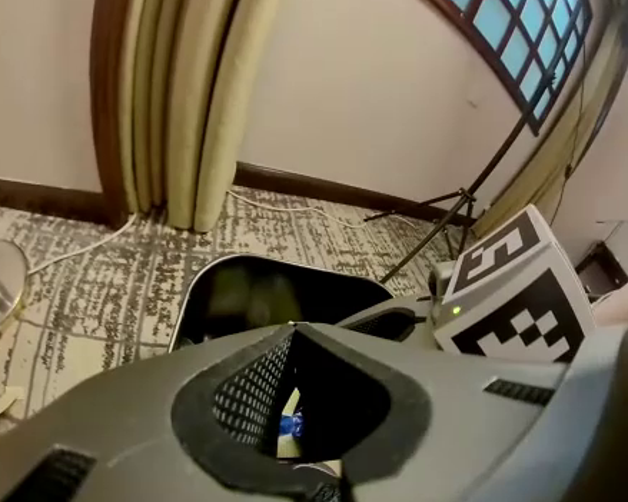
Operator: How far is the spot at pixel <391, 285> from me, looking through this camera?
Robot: Maybe 0.798 m.
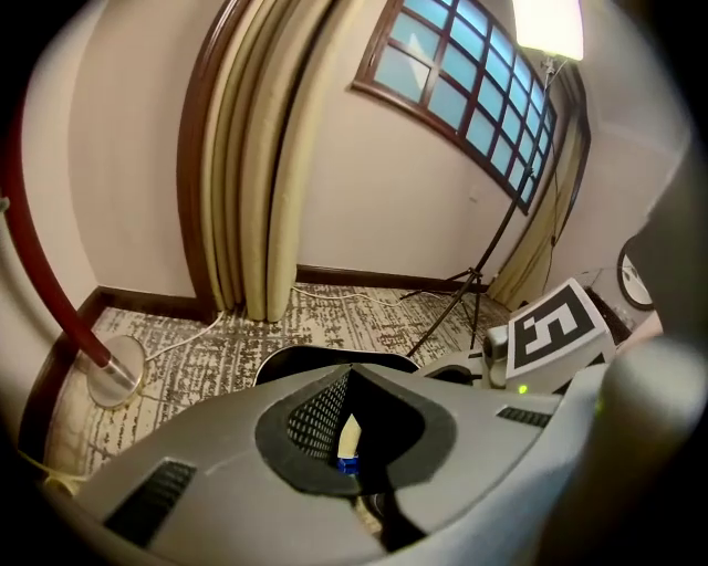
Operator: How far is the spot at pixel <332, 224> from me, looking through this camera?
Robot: Maybe 0.747 m.
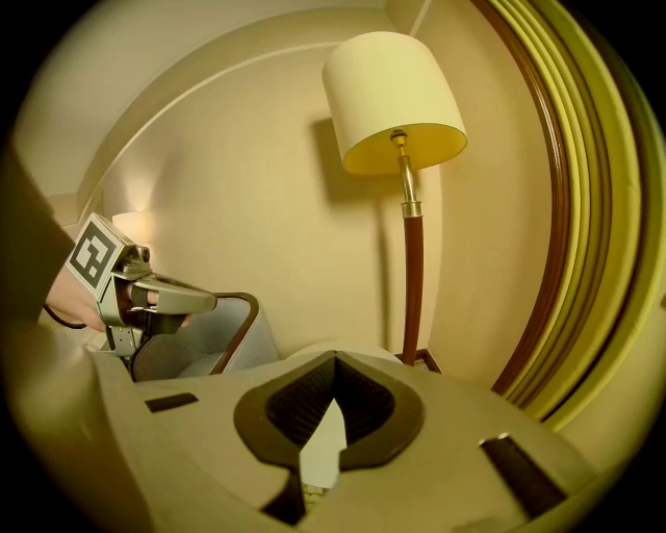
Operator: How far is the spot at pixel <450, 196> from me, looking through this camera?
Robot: Maybe 0.638 m.
